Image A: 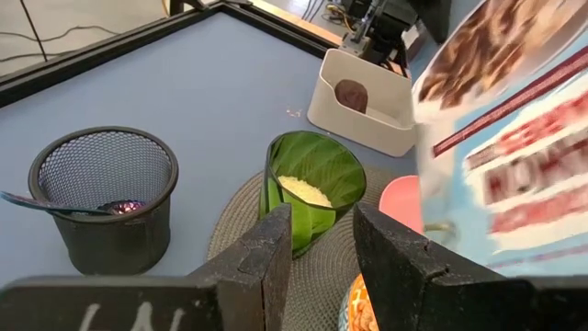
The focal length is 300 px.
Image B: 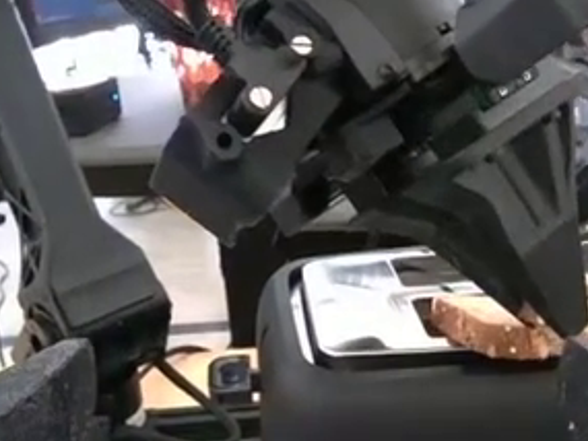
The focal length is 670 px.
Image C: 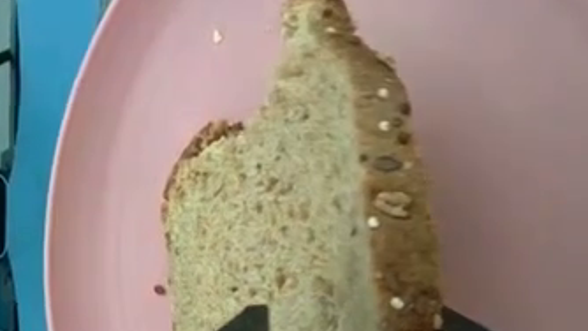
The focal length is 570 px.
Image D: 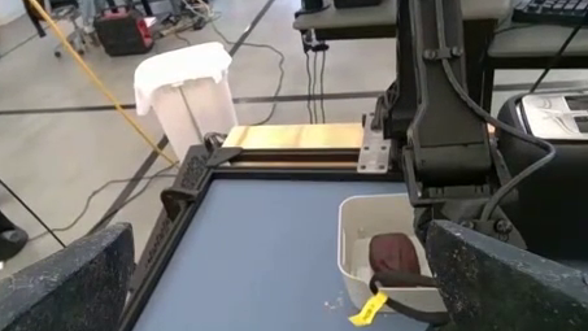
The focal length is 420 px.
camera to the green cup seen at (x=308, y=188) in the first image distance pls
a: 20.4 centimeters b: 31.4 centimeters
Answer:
b
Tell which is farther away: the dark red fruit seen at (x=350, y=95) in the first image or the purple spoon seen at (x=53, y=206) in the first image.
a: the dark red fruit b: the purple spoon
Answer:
a
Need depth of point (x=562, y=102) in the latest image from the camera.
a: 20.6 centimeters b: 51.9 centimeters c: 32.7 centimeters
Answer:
b
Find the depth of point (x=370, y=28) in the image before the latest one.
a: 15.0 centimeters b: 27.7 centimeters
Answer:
a
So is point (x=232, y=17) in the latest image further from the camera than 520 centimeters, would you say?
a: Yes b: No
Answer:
b
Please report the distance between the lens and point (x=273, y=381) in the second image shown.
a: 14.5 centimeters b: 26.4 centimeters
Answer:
b
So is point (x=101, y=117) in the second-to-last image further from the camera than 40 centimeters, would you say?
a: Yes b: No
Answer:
b
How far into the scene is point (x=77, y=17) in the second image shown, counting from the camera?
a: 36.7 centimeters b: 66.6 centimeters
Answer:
b
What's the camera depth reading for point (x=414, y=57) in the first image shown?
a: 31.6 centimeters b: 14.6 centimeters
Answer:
a
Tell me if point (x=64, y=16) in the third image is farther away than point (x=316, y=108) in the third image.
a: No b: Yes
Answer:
b
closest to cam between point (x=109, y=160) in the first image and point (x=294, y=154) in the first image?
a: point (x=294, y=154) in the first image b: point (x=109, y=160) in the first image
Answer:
b
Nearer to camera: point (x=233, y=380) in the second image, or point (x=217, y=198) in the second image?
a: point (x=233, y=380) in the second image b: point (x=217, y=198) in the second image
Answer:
b
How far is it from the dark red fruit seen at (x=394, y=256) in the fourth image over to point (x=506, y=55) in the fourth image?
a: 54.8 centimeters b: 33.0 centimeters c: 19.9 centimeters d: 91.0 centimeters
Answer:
a
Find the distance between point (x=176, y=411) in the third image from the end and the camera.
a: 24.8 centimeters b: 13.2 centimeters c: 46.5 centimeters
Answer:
c
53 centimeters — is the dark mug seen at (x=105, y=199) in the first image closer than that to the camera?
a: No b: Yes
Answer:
b
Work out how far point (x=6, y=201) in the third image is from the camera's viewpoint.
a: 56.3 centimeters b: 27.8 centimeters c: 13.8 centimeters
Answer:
b
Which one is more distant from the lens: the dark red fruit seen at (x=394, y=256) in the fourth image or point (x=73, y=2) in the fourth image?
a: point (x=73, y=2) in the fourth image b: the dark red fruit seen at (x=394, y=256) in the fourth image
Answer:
a
